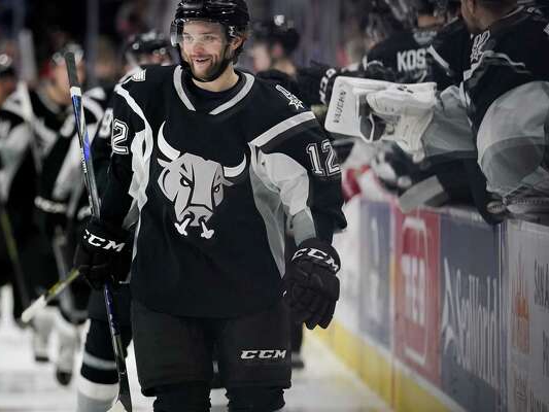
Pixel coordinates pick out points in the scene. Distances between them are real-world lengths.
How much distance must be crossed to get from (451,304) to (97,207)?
86.4 inches

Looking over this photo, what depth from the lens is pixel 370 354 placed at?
1273 cm

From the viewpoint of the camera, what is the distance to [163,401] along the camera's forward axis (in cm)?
676

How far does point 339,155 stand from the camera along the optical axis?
1009cm

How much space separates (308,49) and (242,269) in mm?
6706

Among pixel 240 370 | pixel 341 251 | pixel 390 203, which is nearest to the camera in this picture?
pixel 240 370

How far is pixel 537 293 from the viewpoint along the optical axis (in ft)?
24.7

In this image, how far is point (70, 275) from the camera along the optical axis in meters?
9.98

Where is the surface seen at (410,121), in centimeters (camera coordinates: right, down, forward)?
(42, -26, 858)

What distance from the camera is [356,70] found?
9.48 metres

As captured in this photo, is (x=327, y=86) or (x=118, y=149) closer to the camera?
(x=118, y=149)

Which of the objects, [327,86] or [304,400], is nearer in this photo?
[327,86]

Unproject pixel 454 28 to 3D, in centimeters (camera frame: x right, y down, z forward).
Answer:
(55, -55, 856)

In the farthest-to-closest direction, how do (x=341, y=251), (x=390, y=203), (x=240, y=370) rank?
(x=341, y=251) > (x=390, y=203) > (x=240, y=370)

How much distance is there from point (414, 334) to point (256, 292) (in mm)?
3888

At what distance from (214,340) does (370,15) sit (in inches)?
143

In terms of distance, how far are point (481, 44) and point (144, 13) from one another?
859 inches

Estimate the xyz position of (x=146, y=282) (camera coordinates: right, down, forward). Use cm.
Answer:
(-31, 19, 686)

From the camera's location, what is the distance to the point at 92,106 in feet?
34.8

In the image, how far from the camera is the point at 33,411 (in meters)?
11.5

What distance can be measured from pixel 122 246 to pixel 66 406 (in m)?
4.43

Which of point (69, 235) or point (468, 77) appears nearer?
point (468, 77)

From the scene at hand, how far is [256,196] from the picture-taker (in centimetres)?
685
